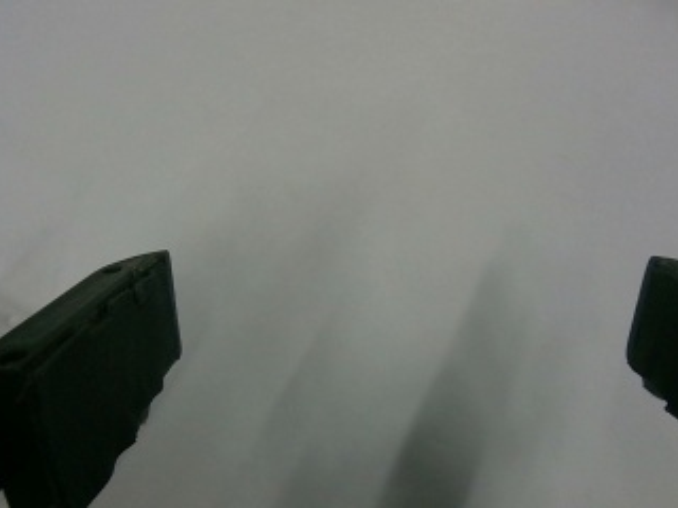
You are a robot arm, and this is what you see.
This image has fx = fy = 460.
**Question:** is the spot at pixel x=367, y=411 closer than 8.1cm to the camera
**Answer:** No

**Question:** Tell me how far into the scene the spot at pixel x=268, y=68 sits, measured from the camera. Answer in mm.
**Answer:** Approx. 190mm

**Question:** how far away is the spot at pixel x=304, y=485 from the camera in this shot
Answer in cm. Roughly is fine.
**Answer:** Approx. 13cm

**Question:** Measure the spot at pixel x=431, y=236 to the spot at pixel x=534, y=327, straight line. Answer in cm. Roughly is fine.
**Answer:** Approx. 5cm

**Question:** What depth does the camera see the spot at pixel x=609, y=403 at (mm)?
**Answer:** Approx. 139mm

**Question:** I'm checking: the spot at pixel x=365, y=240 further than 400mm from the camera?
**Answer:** No

